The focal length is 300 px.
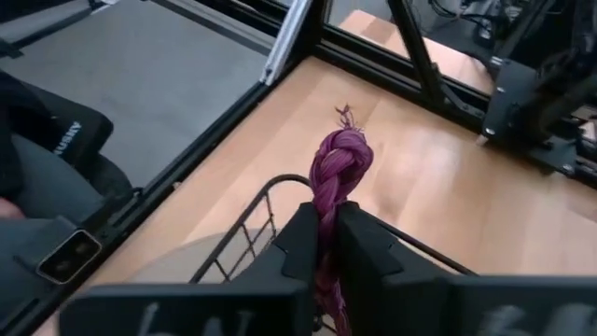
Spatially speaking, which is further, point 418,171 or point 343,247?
point 418,171

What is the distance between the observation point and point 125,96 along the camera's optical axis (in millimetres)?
1567

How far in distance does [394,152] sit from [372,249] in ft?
1.196

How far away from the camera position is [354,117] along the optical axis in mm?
445

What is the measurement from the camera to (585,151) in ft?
1.401

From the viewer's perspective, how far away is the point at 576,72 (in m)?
0.341

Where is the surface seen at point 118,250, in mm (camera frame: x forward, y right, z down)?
(304, -182, 85)

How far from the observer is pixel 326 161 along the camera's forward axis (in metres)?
0.104

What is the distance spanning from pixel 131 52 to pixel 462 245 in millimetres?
2001

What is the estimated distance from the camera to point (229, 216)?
0.336 metres

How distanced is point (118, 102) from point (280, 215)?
5.081ft

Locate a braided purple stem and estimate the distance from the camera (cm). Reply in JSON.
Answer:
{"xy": [338, 166], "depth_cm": 10.2}

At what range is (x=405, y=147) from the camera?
422 mm

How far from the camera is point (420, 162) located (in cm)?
41.0

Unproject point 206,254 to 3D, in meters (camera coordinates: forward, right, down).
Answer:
(0.307, -0.093, 0.089)

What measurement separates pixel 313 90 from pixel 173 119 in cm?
123.0

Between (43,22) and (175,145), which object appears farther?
(43,22)

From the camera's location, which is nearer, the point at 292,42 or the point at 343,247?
the point at 343,247
